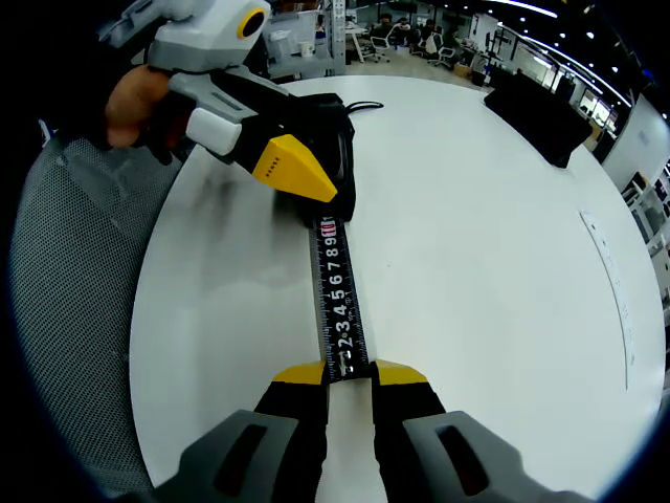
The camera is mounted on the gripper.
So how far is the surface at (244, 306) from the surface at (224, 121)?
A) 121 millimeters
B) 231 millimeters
A
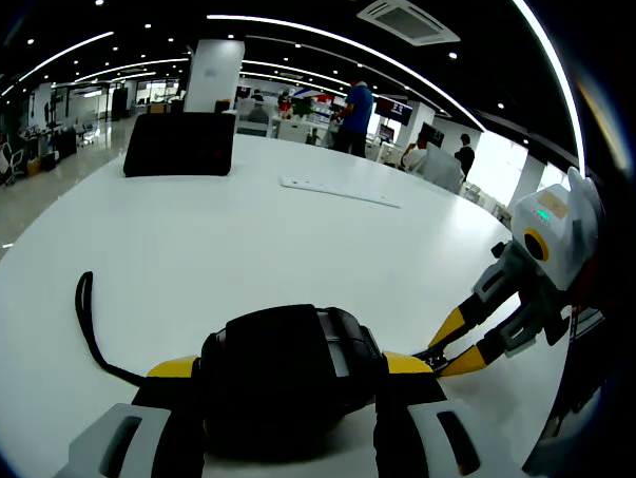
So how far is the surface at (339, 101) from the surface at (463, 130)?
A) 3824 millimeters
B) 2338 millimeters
A
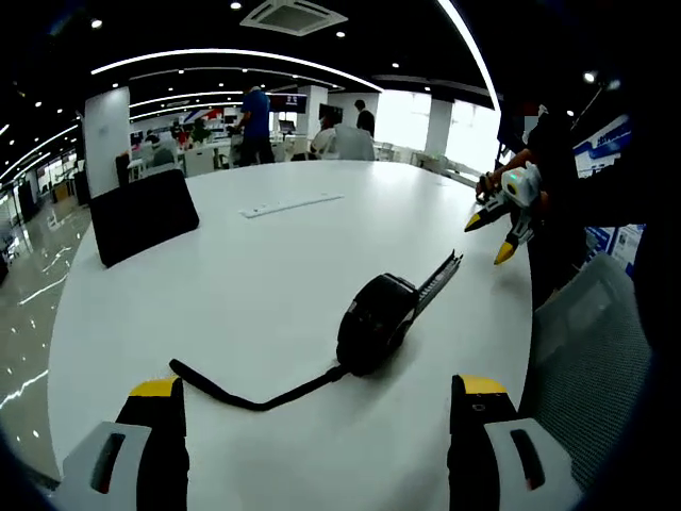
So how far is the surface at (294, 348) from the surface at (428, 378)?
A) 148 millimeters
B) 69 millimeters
A
